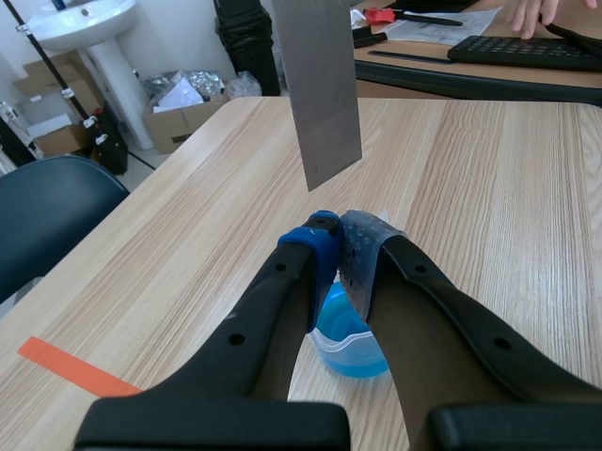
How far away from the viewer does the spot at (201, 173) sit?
553 millimetres
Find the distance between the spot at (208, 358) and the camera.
64 millimetres
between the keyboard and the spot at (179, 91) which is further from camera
The spot at (179, 91)
